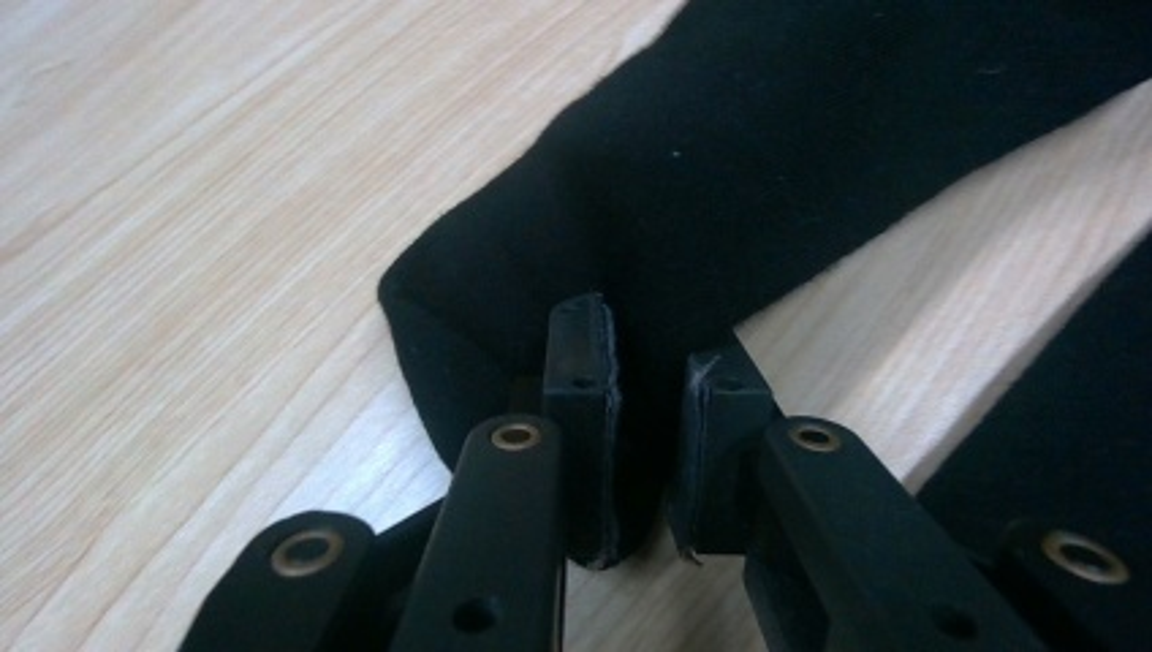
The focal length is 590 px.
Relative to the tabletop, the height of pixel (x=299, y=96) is zero centimetres.
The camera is eleven centimetres above the tabletop.
